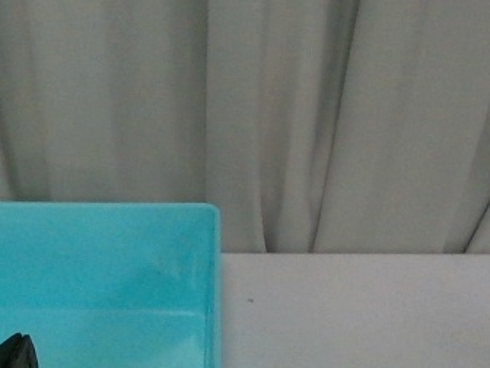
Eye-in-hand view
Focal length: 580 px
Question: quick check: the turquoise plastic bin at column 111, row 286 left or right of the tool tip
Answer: left

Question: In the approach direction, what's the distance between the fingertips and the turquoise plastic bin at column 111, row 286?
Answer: 30.9 centimetres

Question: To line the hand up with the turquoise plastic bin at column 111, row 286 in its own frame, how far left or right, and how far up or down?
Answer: 8.9 centimetres to the left, then 22.1 centimetres down

